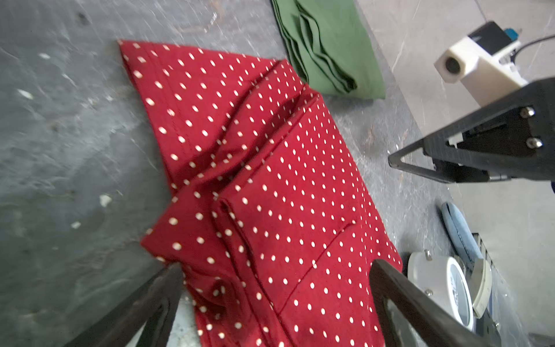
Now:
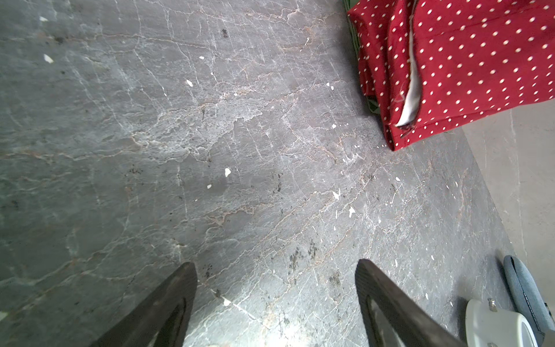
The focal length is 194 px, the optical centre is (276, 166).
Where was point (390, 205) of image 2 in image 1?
hidden
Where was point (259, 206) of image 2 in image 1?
hidden
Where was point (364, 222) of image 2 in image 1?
hidden
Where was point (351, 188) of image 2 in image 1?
hidden
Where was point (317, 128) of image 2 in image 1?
hidden
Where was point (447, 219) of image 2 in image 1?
[389, 183]
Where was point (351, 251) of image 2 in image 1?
hidden
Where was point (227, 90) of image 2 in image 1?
[95, 95]
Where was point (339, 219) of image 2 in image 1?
hidden
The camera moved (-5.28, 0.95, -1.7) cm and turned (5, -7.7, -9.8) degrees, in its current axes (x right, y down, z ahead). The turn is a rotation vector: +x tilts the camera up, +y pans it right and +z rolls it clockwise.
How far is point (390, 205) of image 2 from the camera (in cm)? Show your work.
Same point in image 1: hidden, so can't triangulate
Estimated depth: about 24.0 cm
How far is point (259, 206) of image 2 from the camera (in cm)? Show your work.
Same point in image 1: hidden, so can't triangulate
Estimated depth: about 15.1 cm
